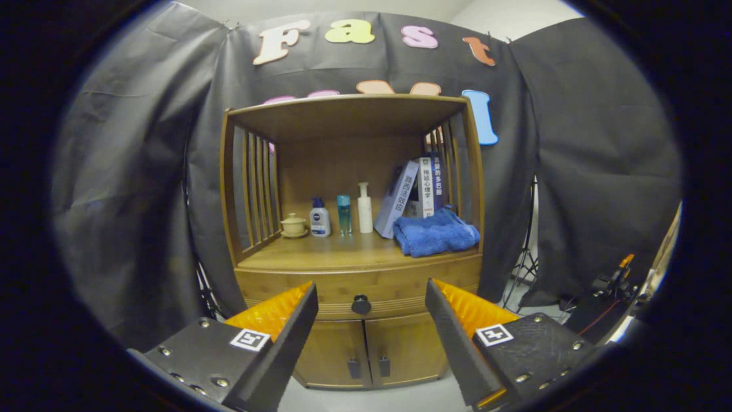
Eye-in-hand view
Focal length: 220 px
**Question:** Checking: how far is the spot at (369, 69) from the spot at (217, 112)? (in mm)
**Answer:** 675 mm or so.

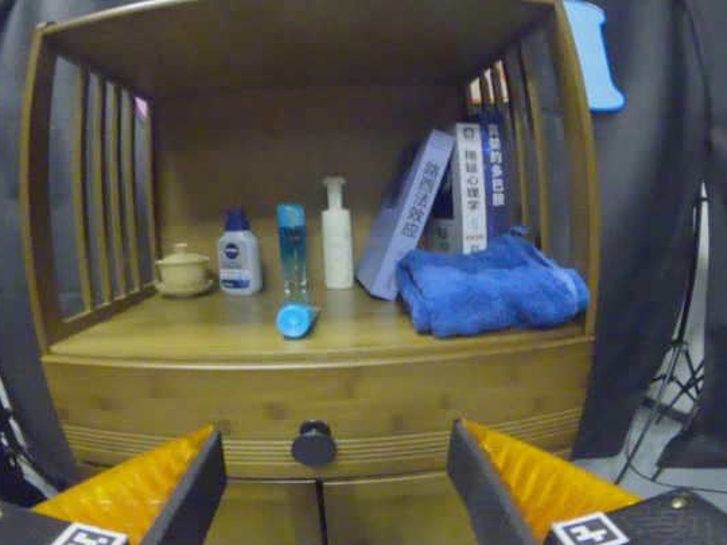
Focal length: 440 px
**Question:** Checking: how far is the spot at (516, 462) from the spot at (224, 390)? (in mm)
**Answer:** 300 mm or so.

